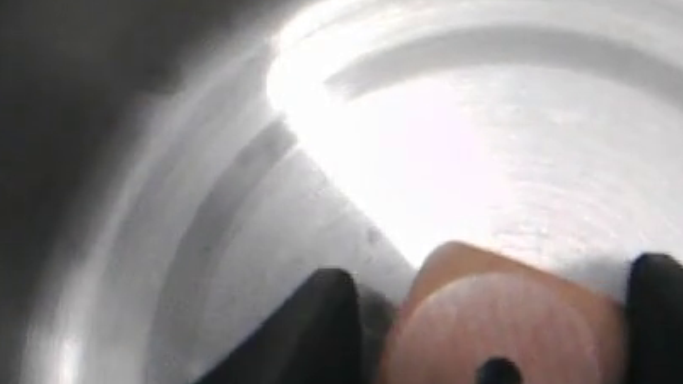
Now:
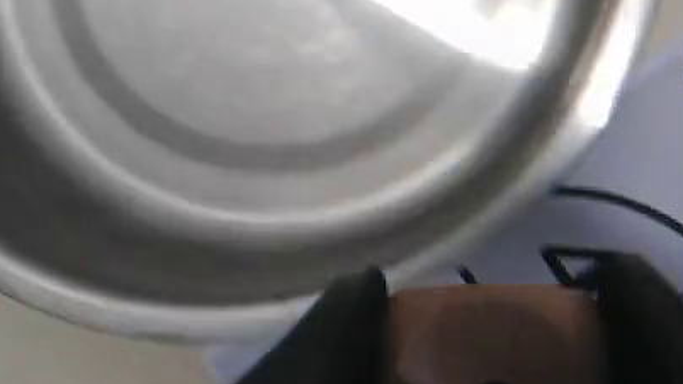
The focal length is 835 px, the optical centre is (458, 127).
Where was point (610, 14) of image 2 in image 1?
out of view
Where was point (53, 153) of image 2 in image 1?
out of view
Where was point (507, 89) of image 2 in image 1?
out of view
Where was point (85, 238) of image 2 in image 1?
out of view
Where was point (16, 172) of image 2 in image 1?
out of view
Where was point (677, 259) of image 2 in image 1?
out of view
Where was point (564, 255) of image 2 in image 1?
out of view
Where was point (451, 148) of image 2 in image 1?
out of view
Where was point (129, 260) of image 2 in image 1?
out of view
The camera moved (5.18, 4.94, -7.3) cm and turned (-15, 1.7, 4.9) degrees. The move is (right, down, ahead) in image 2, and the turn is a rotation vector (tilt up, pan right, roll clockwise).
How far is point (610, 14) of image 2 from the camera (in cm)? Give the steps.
Match in image 1: out of view, so can't triangulate
Depth by eye ≈ 16.9 cm
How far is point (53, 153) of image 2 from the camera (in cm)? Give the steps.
Match in image 1: out of view, so can't triangulate
Depth by eye ≈ 20.7 cm
